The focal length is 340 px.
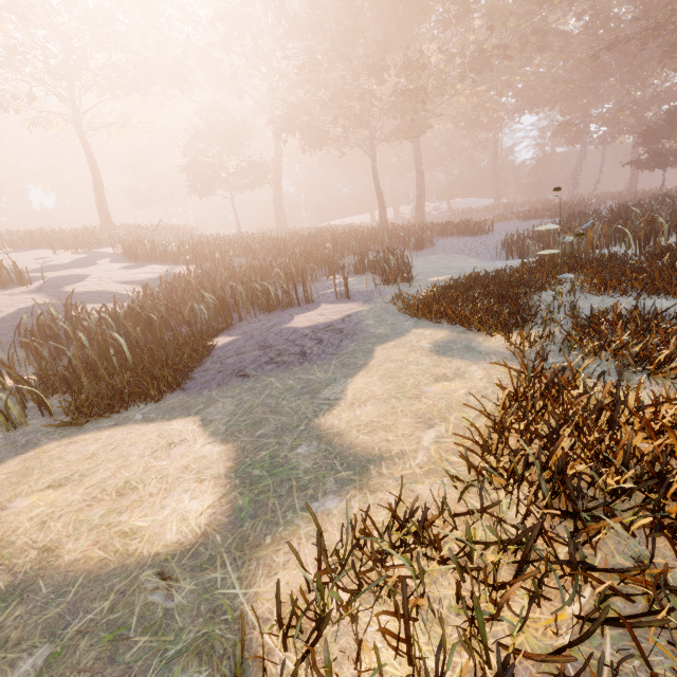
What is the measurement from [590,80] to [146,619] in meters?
61.3

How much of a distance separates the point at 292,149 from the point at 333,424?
70.7 meters

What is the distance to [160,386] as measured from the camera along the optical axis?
6.00m

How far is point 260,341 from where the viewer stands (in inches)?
327

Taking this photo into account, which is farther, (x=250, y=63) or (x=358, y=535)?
(x=250, y=63)

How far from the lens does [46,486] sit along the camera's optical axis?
3.95m

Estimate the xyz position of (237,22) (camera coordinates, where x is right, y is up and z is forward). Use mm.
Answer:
(-8342, 26075, 27953)

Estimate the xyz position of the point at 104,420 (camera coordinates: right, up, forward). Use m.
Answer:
(-3.75, -1.31, 5.42)

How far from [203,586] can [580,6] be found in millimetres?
65201

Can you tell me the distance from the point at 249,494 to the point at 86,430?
11.8 feet

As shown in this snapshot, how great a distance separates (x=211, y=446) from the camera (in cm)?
416

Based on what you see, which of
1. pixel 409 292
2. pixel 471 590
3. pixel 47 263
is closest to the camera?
pixel 471 590

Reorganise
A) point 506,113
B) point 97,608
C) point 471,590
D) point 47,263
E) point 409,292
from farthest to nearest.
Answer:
point 506,113 → point 47,263 → point 409,292 → point 97,608 → point 471,590

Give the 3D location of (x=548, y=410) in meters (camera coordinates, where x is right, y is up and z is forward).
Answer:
(2.17, -0.75, 3.50)

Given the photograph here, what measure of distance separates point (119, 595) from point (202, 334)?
712 cm

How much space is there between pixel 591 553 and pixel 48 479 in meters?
5.48

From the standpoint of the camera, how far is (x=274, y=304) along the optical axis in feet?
38.6

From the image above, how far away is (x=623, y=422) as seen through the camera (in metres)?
3.36

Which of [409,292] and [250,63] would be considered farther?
[250,63]

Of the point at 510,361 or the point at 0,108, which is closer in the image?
the point at 510,361

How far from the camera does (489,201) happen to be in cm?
7612

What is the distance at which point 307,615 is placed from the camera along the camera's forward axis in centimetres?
213

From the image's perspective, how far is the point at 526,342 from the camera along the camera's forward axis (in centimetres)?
564
